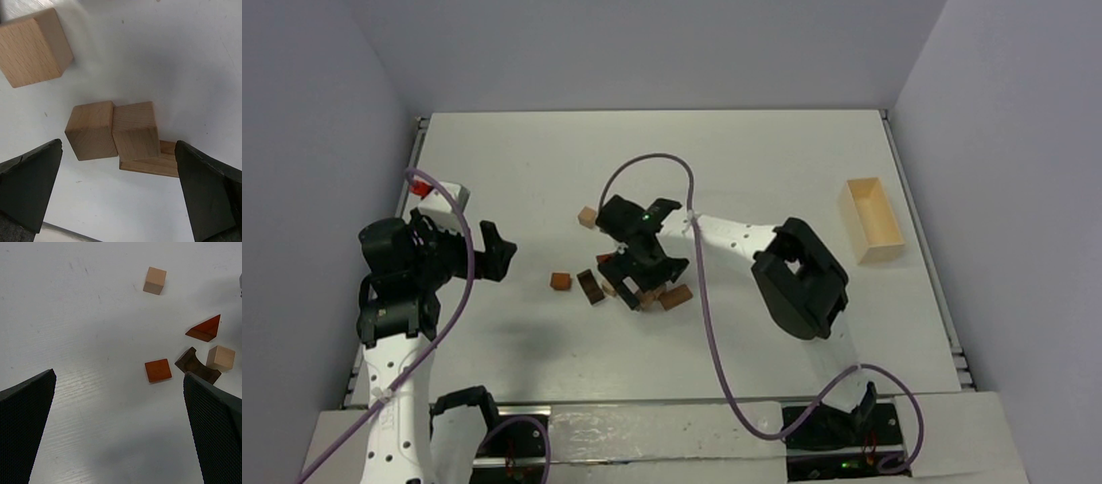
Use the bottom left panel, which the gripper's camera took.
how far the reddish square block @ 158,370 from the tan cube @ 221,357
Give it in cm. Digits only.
9.8
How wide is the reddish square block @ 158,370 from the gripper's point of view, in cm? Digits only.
3.7
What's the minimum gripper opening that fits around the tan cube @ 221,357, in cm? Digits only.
4.0
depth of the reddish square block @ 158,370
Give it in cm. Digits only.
33.3
